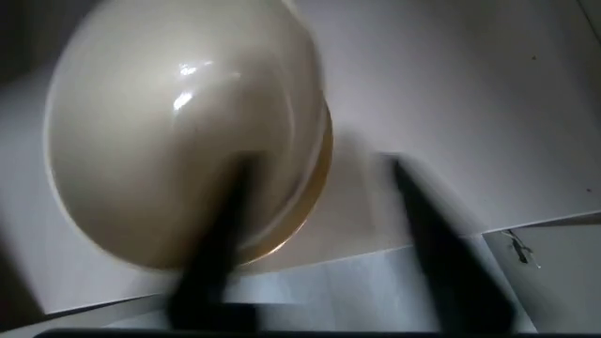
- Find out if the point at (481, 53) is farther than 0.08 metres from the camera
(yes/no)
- Yes
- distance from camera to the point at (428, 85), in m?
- About 0.178 metres from the camera.
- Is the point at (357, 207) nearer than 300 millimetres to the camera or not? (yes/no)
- Yes
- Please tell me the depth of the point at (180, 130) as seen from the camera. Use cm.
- I'd say 17.4 centimetres.
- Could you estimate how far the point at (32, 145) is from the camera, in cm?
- 28.3 centimetres.
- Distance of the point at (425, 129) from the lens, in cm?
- The depth is 17.5 centimetres.
